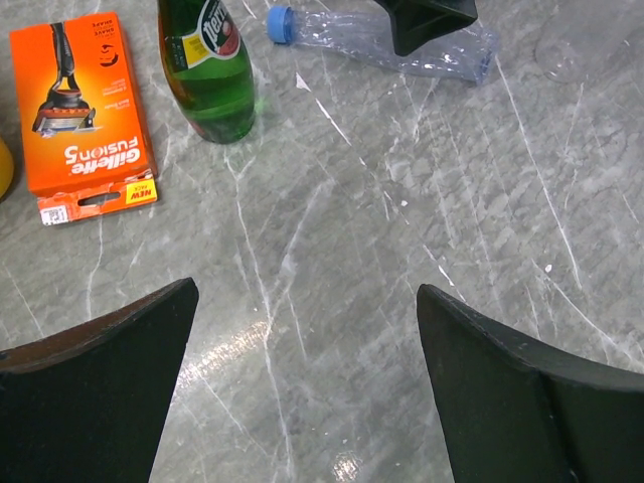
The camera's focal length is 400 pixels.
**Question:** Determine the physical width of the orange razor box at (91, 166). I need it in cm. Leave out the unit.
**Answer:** 10.2

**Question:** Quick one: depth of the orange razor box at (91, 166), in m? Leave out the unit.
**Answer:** 0.339

